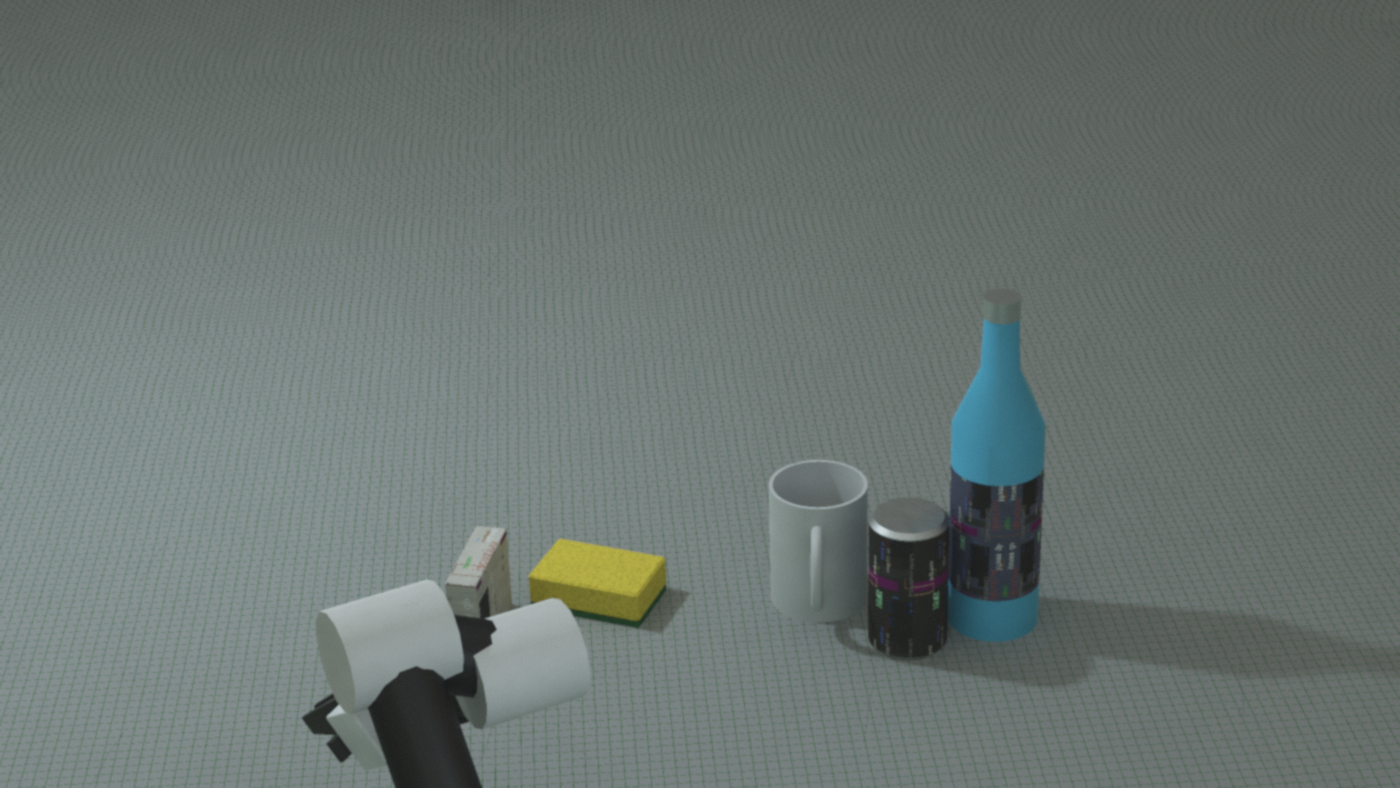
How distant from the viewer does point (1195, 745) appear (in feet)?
6.294

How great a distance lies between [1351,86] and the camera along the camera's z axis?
316.4cm

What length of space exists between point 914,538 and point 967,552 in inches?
2.78

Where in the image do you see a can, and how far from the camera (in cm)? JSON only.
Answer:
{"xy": [908, 578], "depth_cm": 199.2}

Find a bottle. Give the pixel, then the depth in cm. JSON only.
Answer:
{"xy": [996, 488], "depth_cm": 198.6}

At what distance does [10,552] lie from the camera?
223.0cm

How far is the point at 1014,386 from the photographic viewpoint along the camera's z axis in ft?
6.452

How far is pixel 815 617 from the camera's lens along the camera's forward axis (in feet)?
6.845

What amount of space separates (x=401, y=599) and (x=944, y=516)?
1.879 feet

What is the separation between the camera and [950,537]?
2.046 meters

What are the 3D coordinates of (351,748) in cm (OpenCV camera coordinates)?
(-24.2, 24.6, 170.9)

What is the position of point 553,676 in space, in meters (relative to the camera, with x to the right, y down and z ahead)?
(-0.096, 0.185, 1.613)

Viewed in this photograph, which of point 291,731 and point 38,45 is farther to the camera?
point 38,45

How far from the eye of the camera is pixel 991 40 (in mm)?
3357

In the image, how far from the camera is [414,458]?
2363mm

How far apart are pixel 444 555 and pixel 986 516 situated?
1.661 feet

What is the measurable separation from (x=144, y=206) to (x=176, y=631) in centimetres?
95.3

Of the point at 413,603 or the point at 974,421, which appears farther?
the point at 974,421
